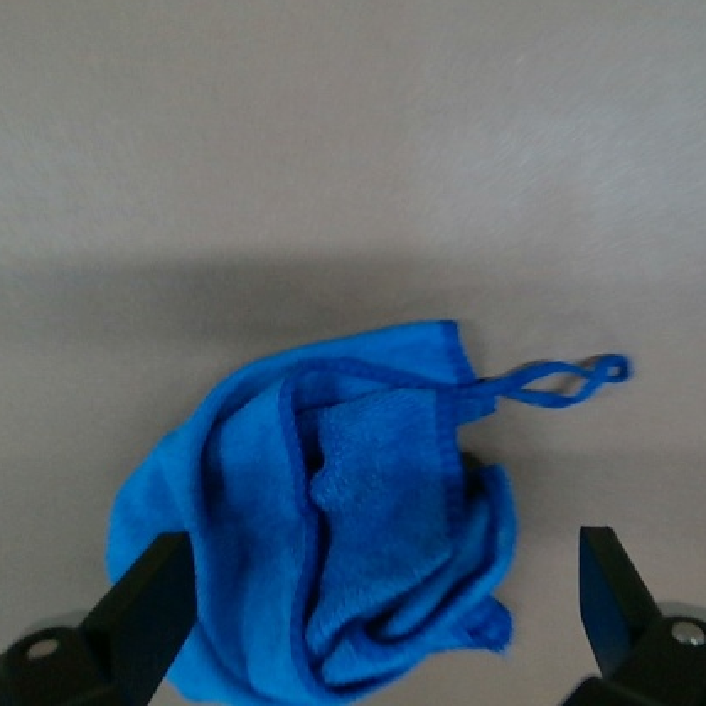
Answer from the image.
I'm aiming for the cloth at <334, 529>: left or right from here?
left
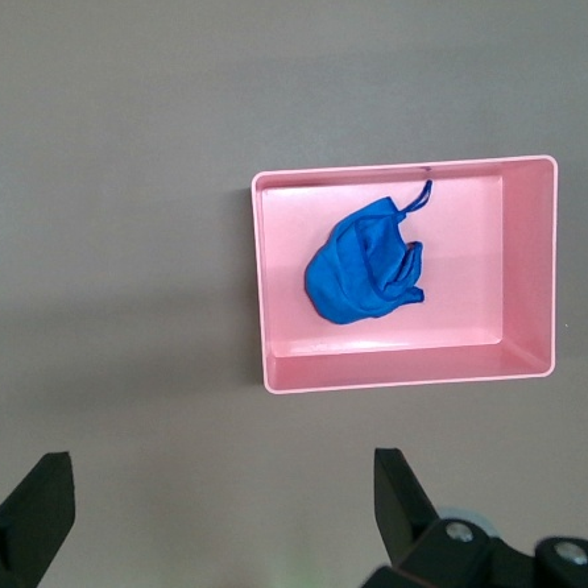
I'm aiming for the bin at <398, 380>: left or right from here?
right
